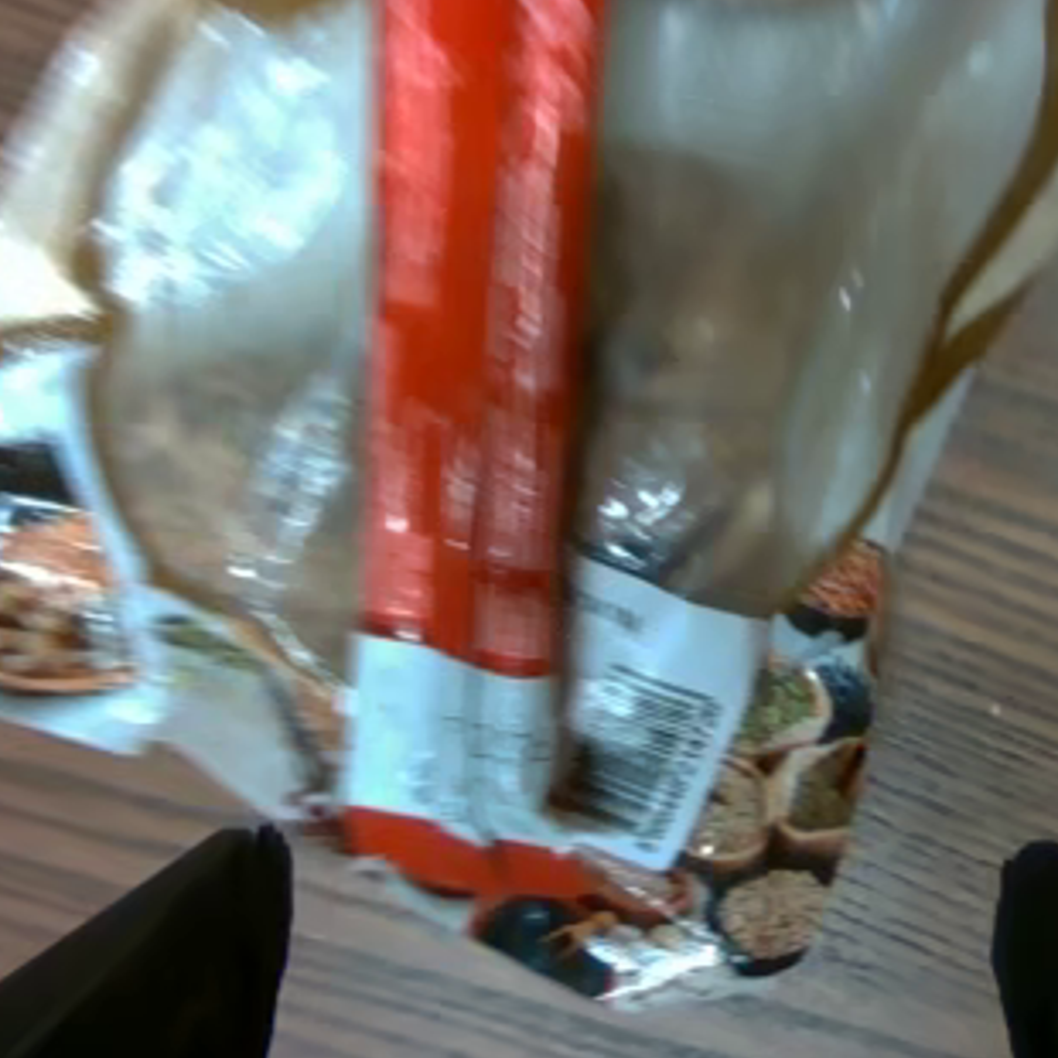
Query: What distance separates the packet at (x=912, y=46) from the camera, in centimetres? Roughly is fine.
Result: About 12cm
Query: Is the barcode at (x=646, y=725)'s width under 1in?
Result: Yes
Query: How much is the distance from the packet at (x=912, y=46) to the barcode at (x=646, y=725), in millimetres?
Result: About 85mm
